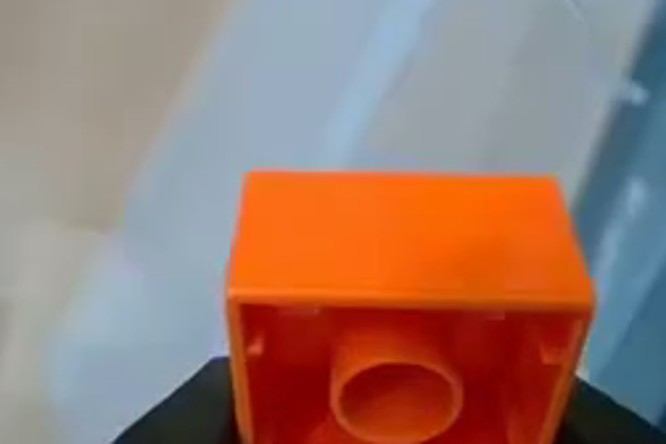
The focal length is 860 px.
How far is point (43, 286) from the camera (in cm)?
22.3
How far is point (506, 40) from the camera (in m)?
0.265
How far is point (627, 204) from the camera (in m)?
0.315
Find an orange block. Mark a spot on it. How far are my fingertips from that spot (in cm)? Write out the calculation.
Where the fingertips would meet: at (378, 403), depth ≈ 11.0 cm
Orange block: at (408, 273), depth ≈ 7.7 cm
Ahead = object depth - fingertip depth = 7.7 - 11.0 = -3.3 cm
Right of the fingertips ≈ 0.0 cm
Down from the fingertips ≈ -1.7 cm
Straight-line distance = sqrt(ahead^2 + right^2 + down^2) = sqrt((-3.3)^2 + 0.0^2 + (-1.7)^2) = 3.7 cm
